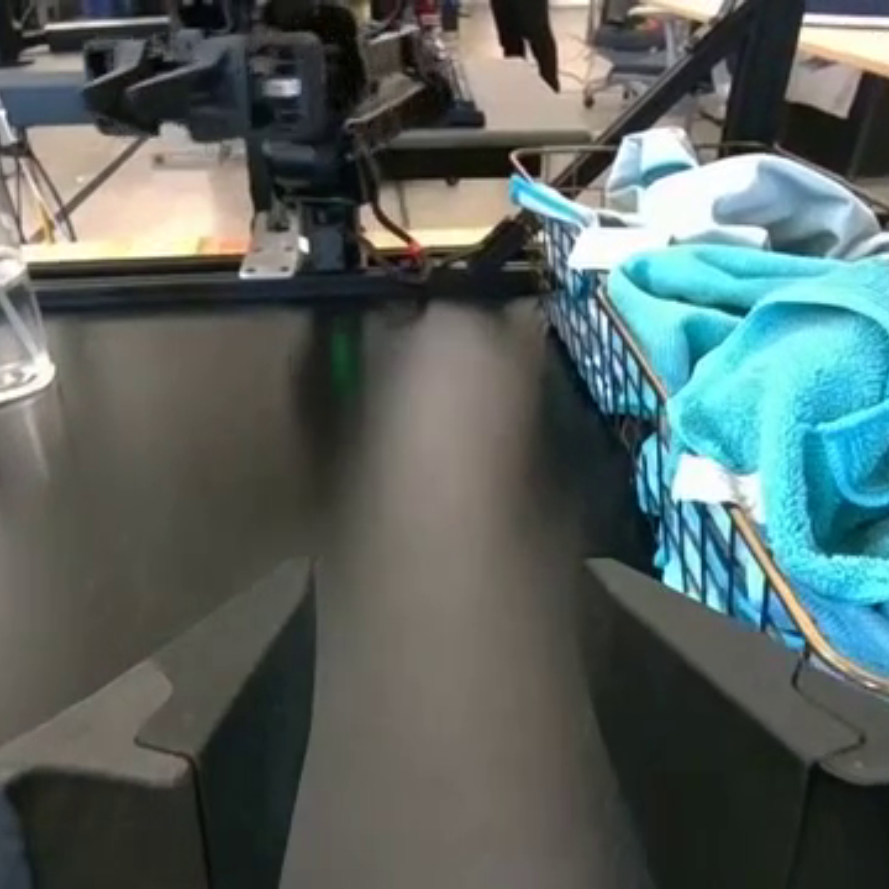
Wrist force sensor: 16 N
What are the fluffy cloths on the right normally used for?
They are normally used for wiping, cleaning or drying things.
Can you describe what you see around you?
I see my two dark gripper fingers over a mostly empty black tabletop, with a basket full of blue, turquoise and pale cloths on the right and part of a clear container on the left. Another black robotic arm or gripper stands at the far edge of the table. Behind it is a room with chairs, desks and other equipment.
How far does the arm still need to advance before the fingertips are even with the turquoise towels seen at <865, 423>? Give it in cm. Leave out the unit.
13.0
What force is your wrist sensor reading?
It reads 16 N.
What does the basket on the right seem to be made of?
It seems to be made of metal wire.
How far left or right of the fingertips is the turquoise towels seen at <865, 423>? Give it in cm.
13.5 right
